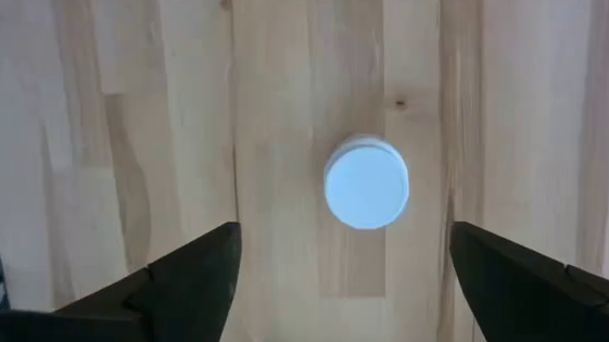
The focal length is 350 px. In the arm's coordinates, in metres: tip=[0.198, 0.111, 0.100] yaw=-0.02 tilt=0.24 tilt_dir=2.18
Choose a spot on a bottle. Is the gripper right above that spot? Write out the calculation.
Bottle: pixel (366, 182)
Going straight down, the gripper lands at: (360, 211)
Error right in the image ≈ 0.002 m
Error up in the image ≈ 0.012 m
Image right, in the arm's axes = (cos(yaw), sin(yaw)) = (cos(-0.02), sin(-0.02)) = (1.000, -0.020)
Image up, in the arm's axes = (-sin(yaw), cos(yaw)) = (0.020, 1.000)
Move = error right * image right + error up * image up = 0.002 * (1.000, -0.020) + 0.012 * (0.020, 1.000) = (0.002, 0.012) m
New position = tip + move = (0.198, 0.111) + (0.002, 0.012) = (0.200, 0.123) m
Length of the move = sqrt(0.002^2 + 0.012^2) = 0.012 m
Lined up (within 0.02 m)? 0.012 < 0.02, so yes
